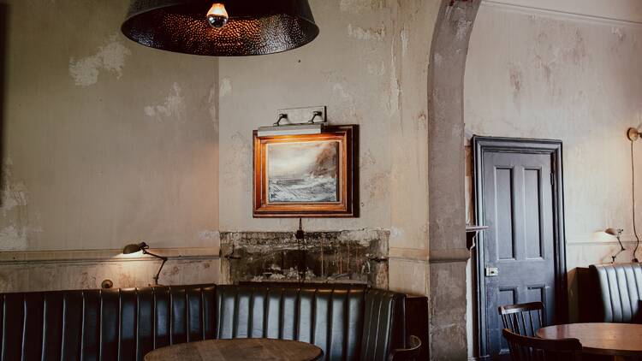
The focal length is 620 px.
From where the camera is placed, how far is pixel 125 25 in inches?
104

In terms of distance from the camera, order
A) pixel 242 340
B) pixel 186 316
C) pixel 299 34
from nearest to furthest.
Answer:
pixel 299 34 → pixel 242 340 → pixel 186 316

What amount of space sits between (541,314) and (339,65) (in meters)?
2.77

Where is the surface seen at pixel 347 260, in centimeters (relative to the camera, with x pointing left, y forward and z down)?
(-22, 515, 67)

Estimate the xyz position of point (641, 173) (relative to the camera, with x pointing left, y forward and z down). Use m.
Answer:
(-3.71, 7.16, -0.08)

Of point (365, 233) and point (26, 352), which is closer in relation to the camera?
point (26, 352)

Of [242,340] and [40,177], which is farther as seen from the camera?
[40,177]

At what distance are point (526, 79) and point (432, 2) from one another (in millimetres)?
2368

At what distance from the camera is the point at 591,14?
22.6ft

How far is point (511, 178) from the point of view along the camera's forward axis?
6.46 meters

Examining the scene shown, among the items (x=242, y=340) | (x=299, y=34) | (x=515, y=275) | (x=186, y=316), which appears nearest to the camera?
(x=299, y=34)

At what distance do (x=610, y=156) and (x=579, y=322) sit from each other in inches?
74.6

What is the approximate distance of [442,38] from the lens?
4.61 meters

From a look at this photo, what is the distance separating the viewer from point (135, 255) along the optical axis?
5.23 metres

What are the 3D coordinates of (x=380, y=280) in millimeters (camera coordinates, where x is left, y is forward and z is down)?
(-487, 5066, 816)

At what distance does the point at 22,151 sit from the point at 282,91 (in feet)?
7.12

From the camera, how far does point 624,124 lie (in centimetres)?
709

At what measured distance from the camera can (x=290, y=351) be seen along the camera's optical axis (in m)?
3.59

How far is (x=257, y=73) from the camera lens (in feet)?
17.8

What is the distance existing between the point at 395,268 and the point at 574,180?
2909mm

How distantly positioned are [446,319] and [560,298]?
253 centimetres

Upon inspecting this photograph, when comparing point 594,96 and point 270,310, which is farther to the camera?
point 594,96

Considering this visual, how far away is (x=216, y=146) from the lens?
18.1 ft
